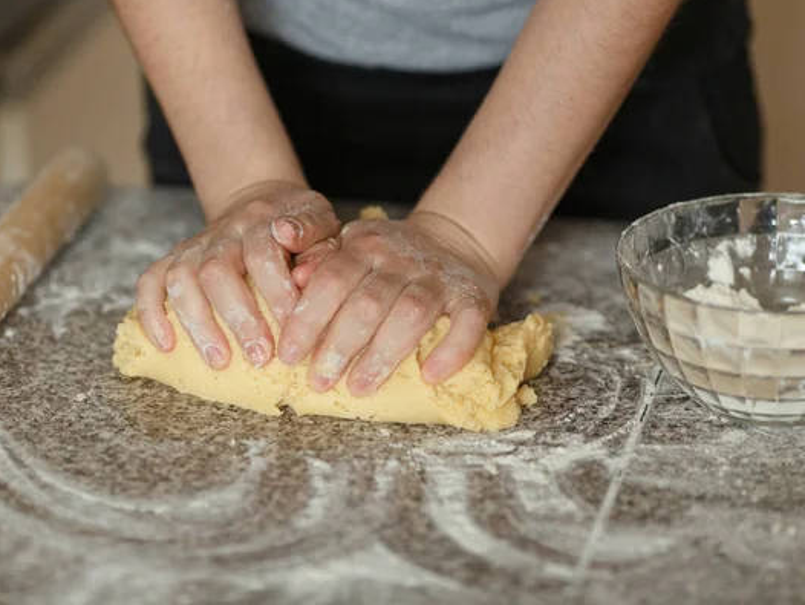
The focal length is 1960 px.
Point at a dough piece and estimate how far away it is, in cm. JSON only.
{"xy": [392, 402], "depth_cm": 103.4}
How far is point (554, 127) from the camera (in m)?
1.106
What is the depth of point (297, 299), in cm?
105.8
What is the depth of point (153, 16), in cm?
119.4
